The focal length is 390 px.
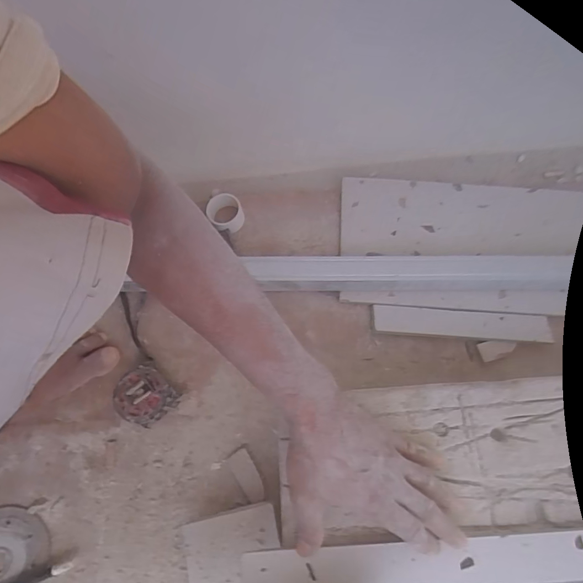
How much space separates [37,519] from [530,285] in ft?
2.156

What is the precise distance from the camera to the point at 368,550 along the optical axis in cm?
33.7

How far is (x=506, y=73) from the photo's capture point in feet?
1.515

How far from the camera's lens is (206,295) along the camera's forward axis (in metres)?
0.302

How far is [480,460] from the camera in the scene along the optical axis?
37.6 centimetres

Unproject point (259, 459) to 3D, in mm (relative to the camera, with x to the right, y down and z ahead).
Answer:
(-37, 197, 460)

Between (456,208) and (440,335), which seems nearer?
(440,335)

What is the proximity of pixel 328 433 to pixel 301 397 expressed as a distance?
0.115 ft

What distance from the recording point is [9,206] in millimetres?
156

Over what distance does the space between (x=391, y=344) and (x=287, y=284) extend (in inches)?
6.20

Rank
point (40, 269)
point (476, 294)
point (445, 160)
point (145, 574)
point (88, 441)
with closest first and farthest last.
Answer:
point (40, 269)
point (145, 574)
point (88, 441)
point (476, 294)
point (445, 160)

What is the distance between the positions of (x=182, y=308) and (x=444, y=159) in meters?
0.515

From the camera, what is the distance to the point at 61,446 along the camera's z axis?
1.515 ft

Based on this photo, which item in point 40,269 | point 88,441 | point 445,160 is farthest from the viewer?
point 445,160

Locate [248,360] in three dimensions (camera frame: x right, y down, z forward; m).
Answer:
(-0.034, 0.054, 0.306)

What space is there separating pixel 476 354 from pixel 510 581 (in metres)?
0.246

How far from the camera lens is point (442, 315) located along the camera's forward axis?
1.706 ft

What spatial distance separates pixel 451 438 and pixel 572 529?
0.397ft

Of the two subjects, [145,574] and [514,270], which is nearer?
[145,574]

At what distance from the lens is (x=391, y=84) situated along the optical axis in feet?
1.346

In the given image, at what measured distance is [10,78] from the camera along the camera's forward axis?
0.496 ft

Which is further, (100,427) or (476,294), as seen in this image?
(476,294)

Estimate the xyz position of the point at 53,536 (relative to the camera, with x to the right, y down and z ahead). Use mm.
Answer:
(-261, 269, 429)
